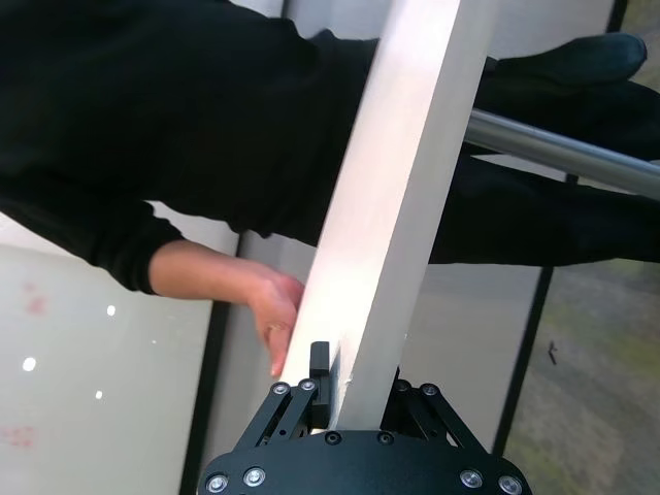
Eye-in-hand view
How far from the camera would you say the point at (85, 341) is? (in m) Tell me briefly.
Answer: It's about 1.20 metres away.
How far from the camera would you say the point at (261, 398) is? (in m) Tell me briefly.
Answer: It's about 1.28 metres away.
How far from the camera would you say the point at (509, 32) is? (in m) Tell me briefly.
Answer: It's about 1.24 metres away.
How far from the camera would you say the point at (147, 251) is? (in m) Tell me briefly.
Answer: It's about 0.56 metres away.
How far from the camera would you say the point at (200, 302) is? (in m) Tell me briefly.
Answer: It's about 1.22 metres away.
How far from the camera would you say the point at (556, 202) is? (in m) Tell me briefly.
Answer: It's about 0.69 metres away.
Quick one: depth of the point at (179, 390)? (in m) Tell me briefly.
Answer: I'd estimate 1.25 metres.
